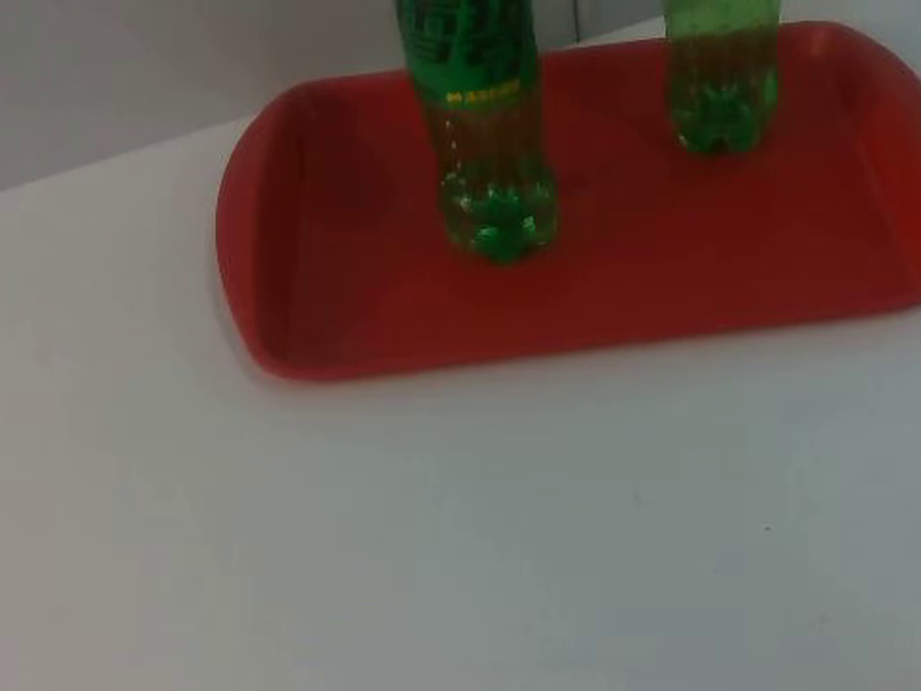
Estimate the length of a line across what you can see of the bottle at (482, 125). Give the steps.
Real span ≈ 5.4 cm
Edges: (430, 133), (541, 118)
Apparent span = √((541 - 430)² + (133 - 118)²) = 112 px
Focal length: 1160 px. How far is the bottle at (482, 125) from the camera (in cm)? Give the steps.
Distance = focal length × real span / apparent span = 1160 × 5.4 / 112 = 55.9 cm
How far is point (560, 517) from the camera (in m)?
0.507
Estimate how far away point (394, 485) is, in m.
0.525
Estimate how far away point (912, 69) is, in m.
0.712
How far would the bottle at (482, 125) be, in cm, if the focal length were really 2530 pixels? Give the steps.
Distance = focal length × real span / apparent span = 2530 × 5.4 / 112 = 122.0 cm
